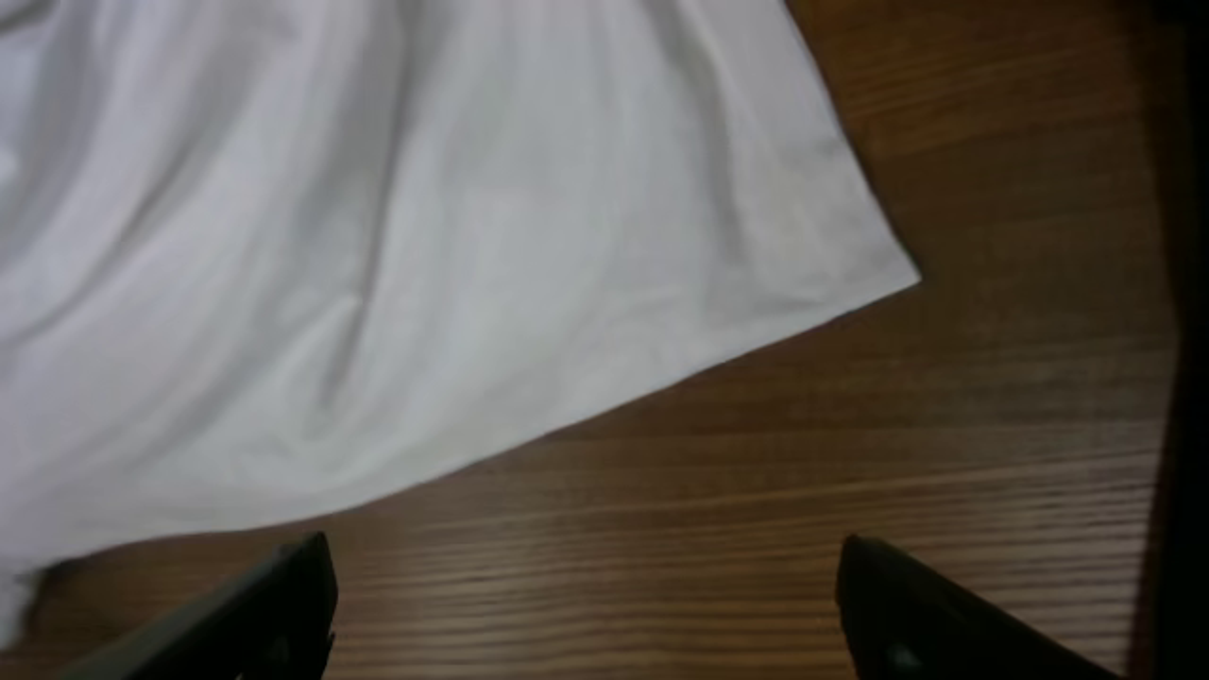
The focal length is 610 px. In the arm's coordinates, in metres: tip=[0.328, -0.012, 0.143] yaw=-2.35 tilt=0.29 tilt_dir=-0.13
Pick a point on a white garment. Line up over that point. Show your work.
White garment: pixel (397, 225)
Where the gripper would land: (670, 350)
Gap right in the image ≈ -0.116 m
Gap up in the image ≈ 0.049 m
Image right, in the arm's axes = (cos(yaw), sin(yaw)) = (cos(-2.35), sin(-2.35)) = (-0.703, -0.711)
Image up, in the arm's axes = (-sin(yaw), cos(yaw)) = (0.711, -0.703)
Move = gap right × image right + gap up × image up = -0.116 × (-0.703, -0.711) + 0.049 × (0.711, -0.703) = (0.116, 0.048) m
Goal = tip + move = (0.328, -0.012) + (0.116, 0.048) = (0.444, 0.036) m
Distance to move = √(0.116² + 0.048²) = 0.126 m
Lined up before moving (within 0.02 m)? 0.126 ≥ 0.02, so no
